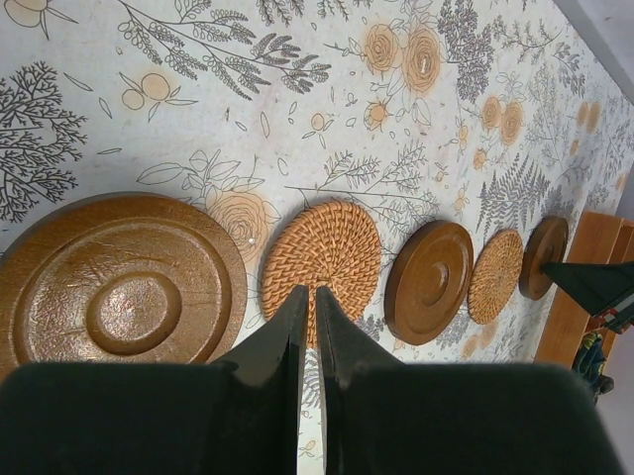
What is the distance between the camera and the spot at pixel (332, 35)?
Depth: 21 centimeters.
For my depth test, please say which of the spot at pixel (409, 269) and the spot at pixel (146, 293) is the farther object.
That would be the spot at pixel (409, 269).
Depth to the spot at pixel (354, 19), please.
The spot at pixel (354, 19) sits about 21 centimeters away.
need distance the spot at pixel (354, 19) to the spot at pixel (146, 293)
Roughly 18 centimeters.
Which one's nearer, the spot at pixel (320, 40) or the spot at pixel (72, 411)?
The spot at pixel (72, 411) sits closer.
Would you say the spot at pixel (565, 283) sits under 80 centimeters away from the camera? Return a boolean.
true
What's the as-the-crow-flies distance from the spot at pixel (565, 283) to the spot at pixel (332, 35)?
Estimated: 42 centimeters.
